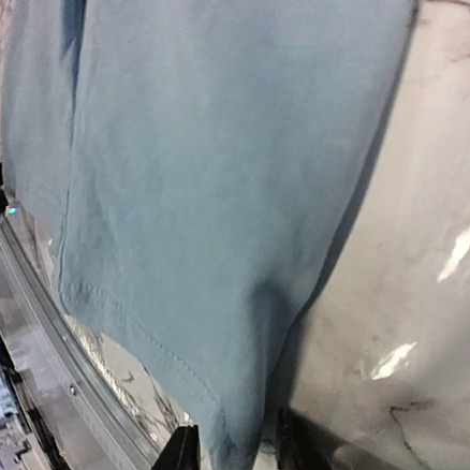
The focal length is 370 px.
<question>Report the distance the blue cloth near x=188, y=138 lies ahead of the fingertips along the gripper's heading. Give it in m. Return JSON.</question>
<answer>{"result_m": 0.029}</answer>
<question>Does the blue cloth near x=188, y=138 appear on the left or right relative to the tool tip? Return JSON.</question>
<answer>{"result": "left"}</answer>
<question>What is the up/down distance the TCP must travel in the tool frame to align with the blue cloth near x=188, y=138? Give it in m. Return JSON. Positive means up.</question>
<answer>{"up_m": 0.075}</answer>
